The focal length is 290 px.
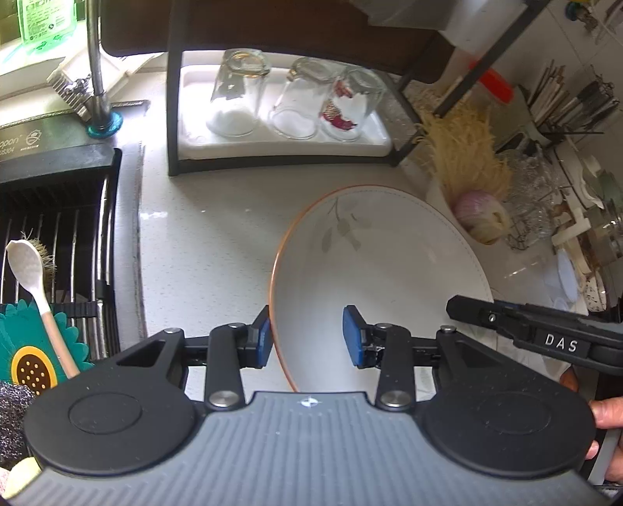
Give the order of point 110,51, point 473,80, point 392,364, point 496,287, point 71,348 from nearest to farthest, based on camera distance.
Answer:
point 392,364 < point 110,51 < point 71,348 < point 473,80 < point 496,287

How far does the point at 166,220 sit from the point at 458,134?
31.2 cm

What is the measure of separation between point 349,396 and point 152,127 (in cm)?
33.0

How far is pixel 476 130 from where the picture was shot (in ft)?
0.939

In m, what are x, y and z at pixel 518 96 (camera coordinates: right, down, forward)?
(0.433, -0.309, 0.435)

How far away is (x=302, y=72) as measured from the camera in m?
0.275

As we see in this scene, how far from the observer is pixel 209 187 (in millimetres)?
271

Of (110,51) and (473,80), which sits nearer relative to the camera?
(110,51)

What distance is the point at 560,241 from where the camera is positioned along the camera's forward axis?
0.498 metres

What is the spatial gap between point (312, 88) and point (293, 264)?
0.774ft

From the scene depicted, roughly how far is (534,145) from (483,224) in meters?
0.289

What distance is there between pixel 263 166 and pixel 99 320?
225mm

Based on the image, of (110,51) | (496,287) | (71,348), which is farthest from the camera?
(496,287)

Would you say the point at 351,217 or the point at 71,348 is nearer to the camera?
the point at 351,217

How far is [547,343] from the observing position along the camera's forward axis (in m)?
0.121

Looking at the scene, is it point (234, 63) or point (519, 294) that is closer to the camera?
point (234, 63)

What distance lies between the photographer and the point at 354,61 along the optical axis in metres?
0.292

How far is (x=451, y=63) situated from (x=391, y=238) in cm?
40.3

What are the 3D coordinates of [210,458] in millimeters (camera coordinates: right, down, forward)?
(-18, 39, 41)

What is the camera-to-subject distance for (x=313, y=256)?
0.177 metres

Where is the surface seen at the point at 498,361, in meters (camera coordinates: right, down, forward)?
(0.056, 0.035, 0.069)

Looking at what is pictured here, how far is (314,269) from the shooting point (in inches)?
6.96

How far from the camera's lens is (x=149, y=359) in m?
0.079
